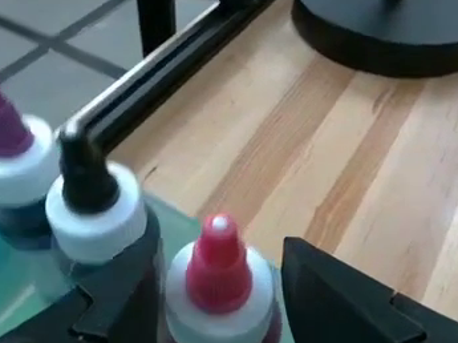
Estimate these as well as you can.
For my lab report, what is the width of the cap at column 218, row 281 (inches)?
0.5 in.
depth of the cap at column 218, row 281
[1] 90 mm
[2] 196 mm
[1]
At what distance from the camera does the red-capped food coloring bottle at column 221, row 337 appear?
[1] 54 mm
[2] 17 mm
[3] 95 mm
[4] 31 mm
[3]
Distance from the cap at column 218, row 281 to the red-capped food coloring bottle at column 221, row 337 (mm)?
14 mm.
